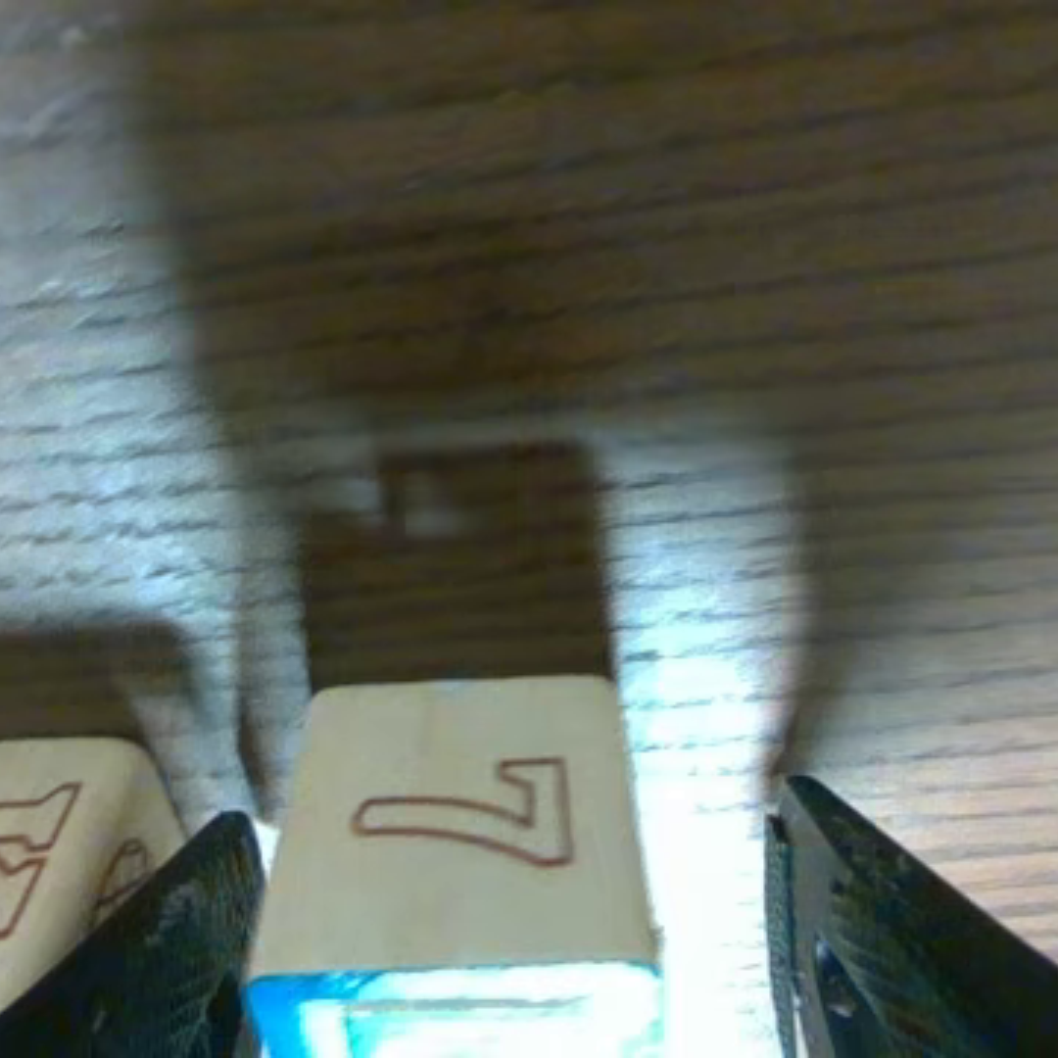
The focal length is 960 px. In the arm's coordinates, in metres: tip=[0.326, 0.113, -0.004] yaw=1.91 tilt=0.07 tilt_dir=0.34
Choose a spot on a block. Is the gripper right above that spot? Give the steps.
Block: pixel (456, 938)
Where the gripper would land: (489, 812)
Gap right in the picture ≈ -0.001 m
Gap up in the picture ≈ 0.017 m, after correcting for the viewing angle (in raw pixels, the point is below the landing spot)
Picture right, in the arm's axes = (cos(yaw), sin(yaw)) = (cos(1.91), sin(1.91)) = (-0.333, 0.943)
Picture up, in the arm's axes = (-sin(yaw), cos(yaw)) = (-0.943, -0.333)
Move = gap right × picture right + gap up × picture up = -0.001 × (-0.333, 0.943) + 0.017 × (-0.943, -0.333) = (-0.016, -0.007) m
Goal = tip + move = (0.326, 0.113) + (-0.016, -0.007) = (0.310, 0.106) m
Distance to move = √((-0.016)² + (-0.007)²) = 0.017 m
Lined up (within 0.02 m)? 0.017 < 0.02, so yes
